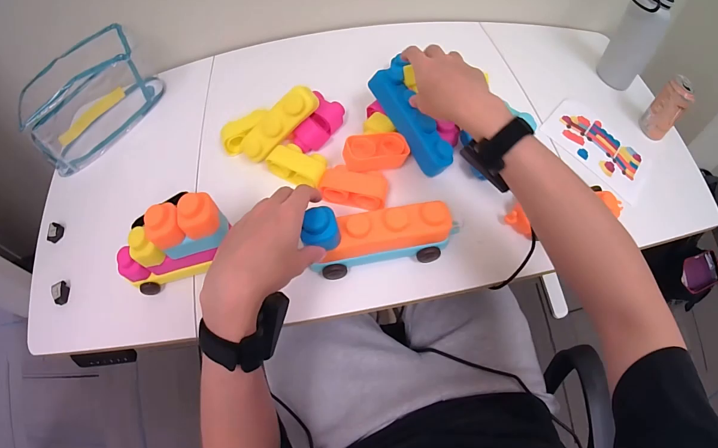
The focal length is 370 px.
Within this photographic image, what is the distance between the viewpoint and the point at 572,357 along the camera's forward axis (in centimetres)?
46.4

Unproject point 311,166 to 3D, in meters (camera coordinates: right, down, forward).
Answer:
(-0.066, -0.081, 0.508)

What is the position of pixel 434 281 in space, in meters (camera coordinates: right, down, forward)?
(0.096, 0.073, 0.460)

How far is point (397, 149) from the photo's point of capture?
0.521 metres

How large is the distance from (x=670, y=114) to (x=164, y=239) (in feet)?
2.840

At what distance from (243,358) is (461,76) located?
0.347 m

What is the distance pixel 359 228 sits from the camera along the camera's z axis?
0.424 meters

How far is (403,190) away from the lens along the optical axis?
0.526m

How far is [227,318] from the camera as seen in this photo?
0.907ft

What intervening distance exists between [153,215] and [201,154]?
0.237 m

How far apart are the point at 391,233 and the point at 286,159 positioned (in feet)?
0.652

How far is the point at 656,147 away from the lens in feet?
1.856

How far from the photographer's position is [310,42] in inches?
28.02

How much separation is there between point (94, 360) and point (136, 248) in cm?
26.0

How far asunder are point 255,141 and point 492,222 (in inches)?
14.16

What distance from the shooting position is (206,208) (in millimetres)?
384

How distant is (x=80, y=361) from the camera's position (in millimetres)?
462

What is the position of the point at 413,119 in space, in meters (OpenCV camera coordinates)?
(0.077, -0.151, 0.511)
